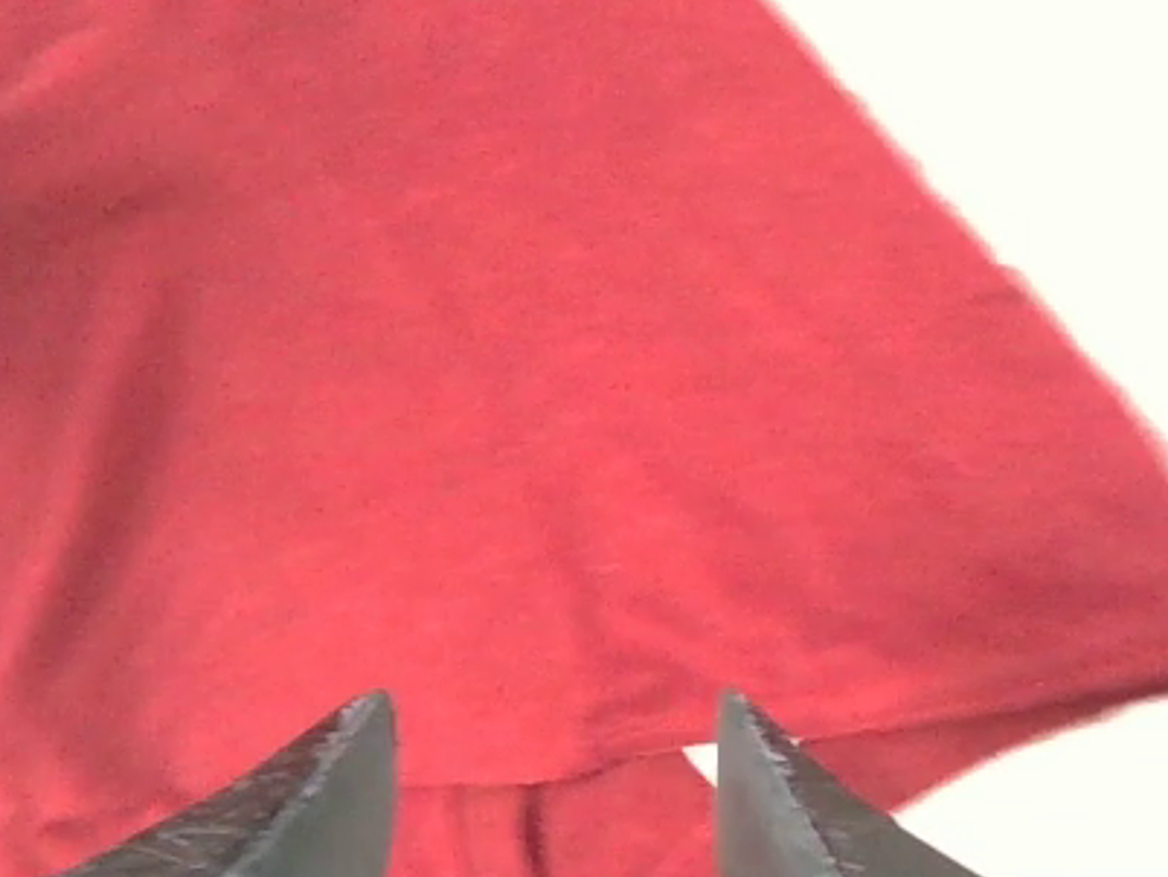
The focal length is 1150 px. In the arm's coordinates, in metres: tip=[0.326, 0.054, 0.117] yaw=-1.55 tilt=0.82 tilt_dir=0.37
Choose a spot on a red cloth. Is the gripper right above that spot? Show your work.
Red cloth: pixel (207, 315)
Going straight down, the gripper lands at: (731, 618)
Error right in the picture ≈ -0.135 m
Error up in the picture ≈ 0.069 m
Picture right, in the arm's axes = (cos(yaw), sin(yaw)) = (cos(-1.55), sin(-1.55)) = (0.021, -1.000)
Picture up, in the arm's axes = (-sin(yaw), cos(yaw)) = (1.000, 0.021)
Move = error right × picture right + error up × picture up = -0.135 × (0.021, -1.000) + 0.069 × (1.000, 0.021) = (0.066, 0.136) m
Target = tip + move = (0.326, 0.054) + (0.066, 0.136) = (0.392, 0.190) m
Length of the move = √(0.066² + 0.136²) = 0.151 m
Lined up (within 0.02 m)? 0.151 ≥ 0.02, so no
